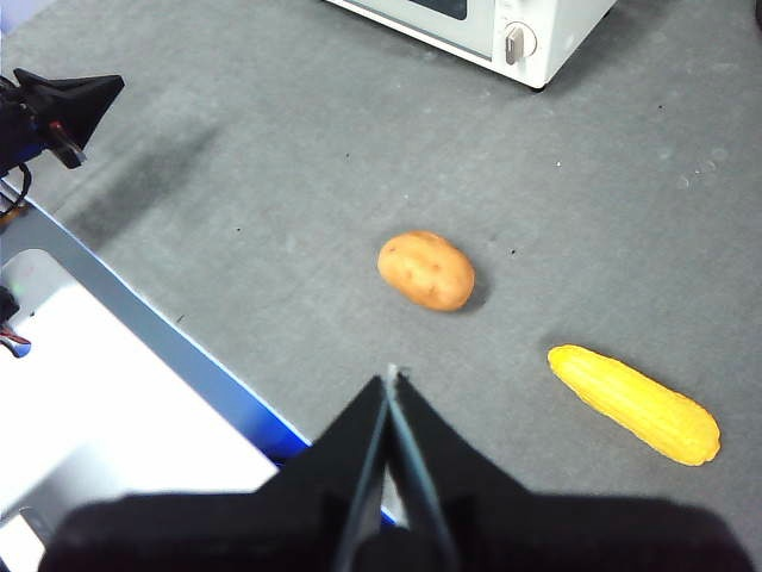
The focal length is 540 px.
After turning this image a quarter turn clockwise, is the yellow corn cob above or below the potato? below
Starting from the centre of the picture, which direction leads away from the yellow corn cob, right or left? left
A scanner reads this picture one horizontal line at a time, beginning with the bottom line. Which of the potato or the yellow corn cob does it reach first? the yellow corn cob
